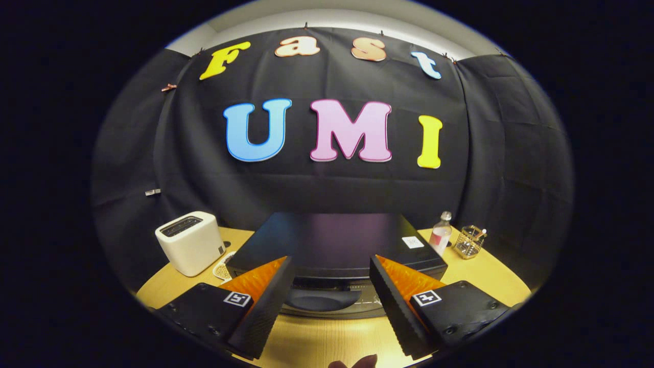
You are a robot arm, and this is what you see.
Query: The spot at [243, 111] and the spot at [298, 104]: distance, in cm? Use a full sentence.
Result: In the real scene, the spot at [243, 111] and the spot at [298, 104] are separated by 26.3 centimetres, point to point.
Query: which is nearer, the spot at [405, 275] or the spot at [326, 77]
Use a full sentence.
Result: Out of the spot at [405, 275] and the spot at [326, 77], closest to the camera is the spot at [405, 275].
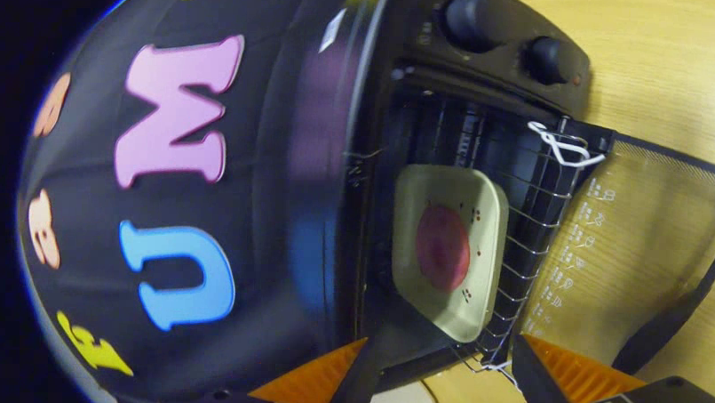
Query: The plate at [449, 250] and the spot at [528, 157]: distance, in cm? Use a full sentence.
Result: In the real scene, the plate at [449, 250] and the spot at [528, 157] are separated by 11.2 centimetres, point to point.
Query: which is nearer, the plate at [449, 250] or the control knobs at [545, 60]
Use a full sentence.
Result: Out of the plate at [449, 250] and the control knobs at [545, 60], closest to the camera is the control knobs.
